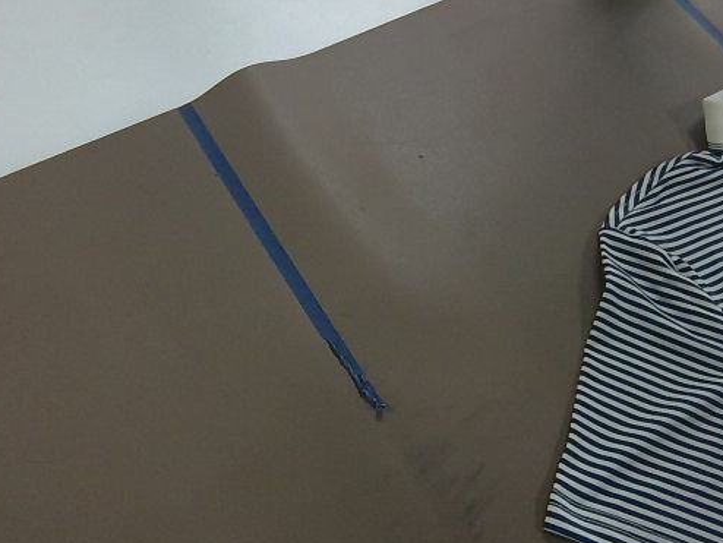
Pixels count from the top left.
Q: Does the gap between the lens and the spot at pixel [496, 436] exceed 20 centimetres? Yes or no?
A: Yes.
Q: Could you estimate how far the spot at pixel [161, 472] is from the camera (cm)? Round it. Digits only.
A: 36
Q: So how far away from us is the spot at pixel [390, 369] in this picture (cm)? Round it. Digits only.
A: 40
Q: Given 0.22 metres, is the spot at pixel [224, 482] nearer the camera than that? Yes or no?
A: No.
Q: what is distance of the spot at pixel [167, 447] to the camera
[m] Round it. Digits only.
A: 0.37
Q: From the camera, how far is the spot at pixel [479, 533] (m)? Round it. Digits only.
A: 0.36
